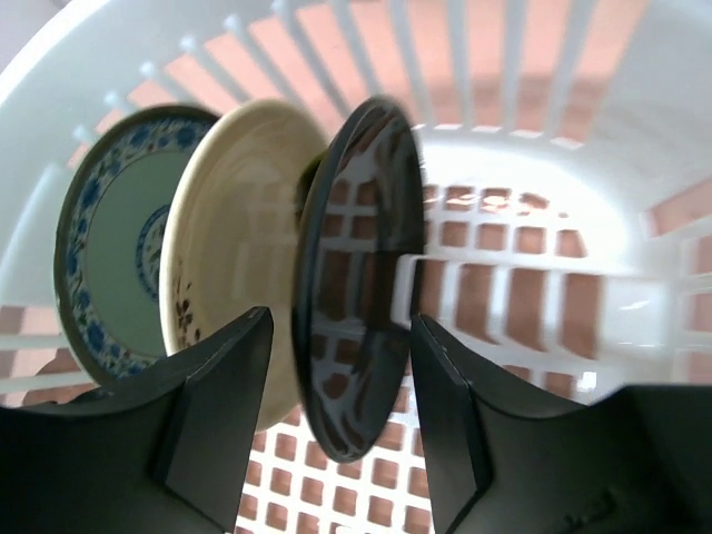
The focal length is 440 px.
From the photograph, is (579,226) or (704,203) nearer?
(704,203)

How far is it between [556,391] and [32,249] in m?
0.275

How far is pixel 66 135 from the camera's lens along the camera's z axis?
19.2cm

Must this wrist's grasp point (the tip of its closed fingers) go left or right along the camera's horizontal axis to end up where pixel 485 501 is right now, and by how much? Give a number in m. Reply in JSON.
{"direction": "right", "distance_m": 0.026}

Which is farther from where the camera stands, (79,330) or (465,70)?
(465,70)

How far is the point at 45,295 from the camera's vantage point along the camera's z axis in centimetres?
21.9

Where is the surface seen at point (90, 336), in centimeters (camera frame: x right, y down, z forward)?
(-10.8, 2.7, 17.6)

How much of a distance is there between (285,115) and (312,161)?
3.5 centimetres

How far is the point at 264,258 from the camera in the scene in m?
0.203

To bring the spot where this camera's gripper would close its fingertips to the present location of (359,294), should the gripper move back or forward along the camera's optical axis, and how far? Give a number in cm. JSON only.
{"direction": "forward", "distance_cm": 3.6}

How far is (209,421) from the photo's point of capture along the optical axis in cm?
9.3

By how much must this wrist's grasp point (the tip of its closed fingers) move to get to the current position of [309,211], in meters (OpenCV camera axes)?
(-0.008, -0.035, -0.015)

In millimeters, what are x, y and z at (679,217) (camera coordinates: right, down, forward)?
(134, -22, 180)

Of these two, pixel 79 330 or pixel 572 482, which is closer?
pixel 572 482

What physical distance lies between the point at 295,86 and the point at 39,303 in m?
0.168

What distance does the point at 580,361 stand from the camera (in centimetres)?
22.6

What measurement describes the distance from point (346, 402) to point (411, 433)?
0.313 ft

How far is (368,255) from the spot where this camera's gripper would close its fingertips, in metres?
0.050

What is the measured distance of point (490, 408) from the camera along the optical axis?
0.066m

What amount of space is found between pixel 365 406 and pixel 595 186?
0.164 m

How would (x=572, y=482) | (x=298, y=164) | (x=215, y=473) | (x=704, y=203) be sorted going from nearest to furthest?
(x=572, y=482), (x=215, y=473), (x=704, y=203), (x=298, y=164)

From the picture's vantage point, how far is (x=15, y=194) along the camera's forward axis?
19.2 cm

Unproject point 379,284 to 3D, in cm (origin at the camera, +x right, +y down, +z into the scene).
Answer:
(1.1, 0.6, 20.3)

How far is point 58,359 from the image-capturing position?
0.771 feet

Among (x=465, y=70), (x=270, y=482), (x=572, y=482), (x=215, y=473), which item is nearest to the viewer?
(x=572, y=482)

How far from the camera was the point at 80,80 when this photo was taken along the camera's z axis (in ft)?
0.588

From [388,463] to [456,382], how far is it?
0.193 m
